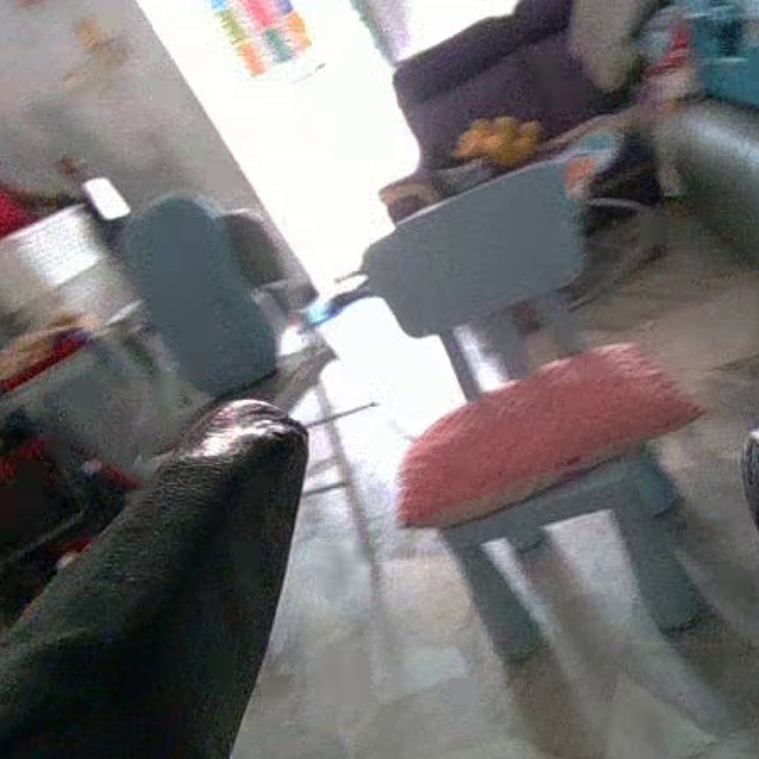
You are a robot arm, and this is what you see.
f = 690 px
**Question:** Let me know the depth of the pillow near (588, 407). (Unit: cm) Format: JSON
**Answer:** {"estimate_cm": 92.5}

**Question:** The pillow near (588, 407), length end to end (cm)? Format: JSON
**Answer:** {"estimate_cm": 39.9}

